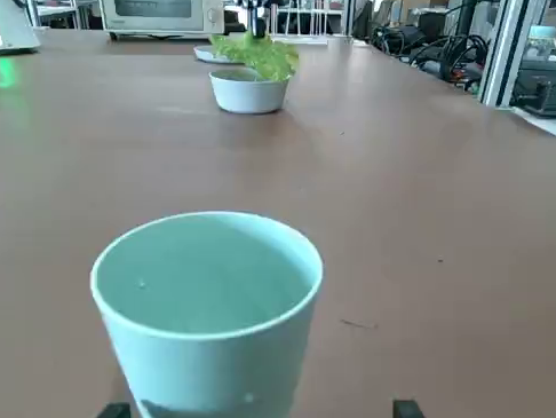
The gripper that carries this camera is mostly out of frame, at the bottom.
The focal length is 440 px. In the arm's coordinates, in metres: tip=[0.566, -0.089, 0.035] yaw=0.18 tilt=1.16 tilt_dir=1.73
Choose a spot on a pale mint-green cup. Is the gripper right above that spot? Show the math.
Pale mint-green cup: pixel (207, 342)
Spot straight below the gripper: (266, 415)
Gap right in the picture ≈ -0.015 m
Gap up in the picture ≈ -0.018 m, after correcting for the viewing angle (in raw pixels, the point is above the landing spot)
Picture right, in the arm's axes = (cos(yaw), sin(yaw)) = (cos(0.18), sin(0.18)) = (0.984, 0.179)
Picture up, in the arm's axes = (-sin(yaw), cos(yaw)) = (-0.179, 0.984)
Move = gap right · picture right + gap up · picture up = -0.015 · (0.984, 0.179) + (-0.018) · (-0.179, 0.984) = (-0.012, -0.020) m
New position = tip + move = (0.566, -0.089) + (-0.012, -0.020) = (0.554, -0.109) m
Length of the move = √((-0.012)² + (-0.020)²) = 0.023 m
Lined up (within 0.02 m)? 0.023 ≥ 0.02, so no
